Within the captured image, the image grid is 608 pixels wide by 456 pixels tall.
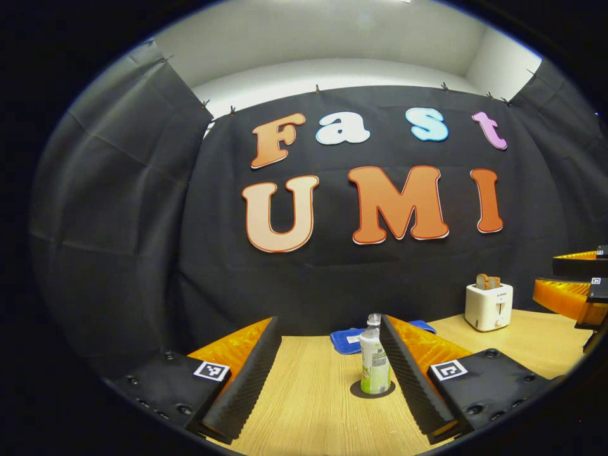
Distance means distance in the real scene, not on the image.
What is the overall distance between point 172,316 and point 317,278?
62.1 cm

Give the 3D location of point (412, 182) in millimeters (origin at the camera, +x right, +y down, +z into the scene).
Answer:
(398, -195, 657)

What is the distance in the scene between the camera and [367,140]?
75.8cm

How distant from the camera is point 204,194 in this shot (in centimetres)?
85.5

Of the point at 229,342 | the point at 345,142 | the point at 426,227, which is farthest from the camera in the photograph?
the point at 345,142

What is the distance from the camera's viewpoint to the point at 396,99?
79.2cm

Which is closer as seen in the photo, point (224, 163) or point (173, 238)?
point (173, 238)

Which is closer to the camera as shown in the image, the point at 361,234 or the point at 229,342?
the point at 229,342

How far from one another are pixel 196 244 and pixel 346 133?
0.850 meters

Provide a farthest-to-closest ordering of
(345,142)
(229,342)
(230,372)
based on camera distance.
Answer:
(345,142), (229,342), (230,372)

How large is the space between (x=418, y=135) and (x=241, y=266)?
968mm

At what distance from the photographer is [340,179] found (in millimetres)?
726

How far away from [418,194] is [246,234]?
2.205 feet

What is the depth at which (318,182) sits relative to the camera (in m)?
0.743

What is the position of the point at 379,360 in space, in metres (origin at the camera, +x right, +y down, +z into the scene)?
(0.123, 0.266, 0.265)

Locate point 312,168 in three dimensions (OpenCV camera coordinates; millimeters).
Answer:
(30, -267, 773)

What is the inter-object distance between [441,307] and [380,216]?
482 millimetres

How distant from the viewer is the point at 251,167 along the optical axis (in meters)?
0.866

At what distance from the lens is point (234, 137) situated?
98.6 cm

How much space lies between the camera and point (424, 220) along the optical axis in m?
0.631

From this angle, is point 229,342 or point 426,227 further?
point 426,227

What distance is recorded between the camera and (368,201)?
0.675m

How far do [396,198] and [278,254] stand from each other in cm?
47.5
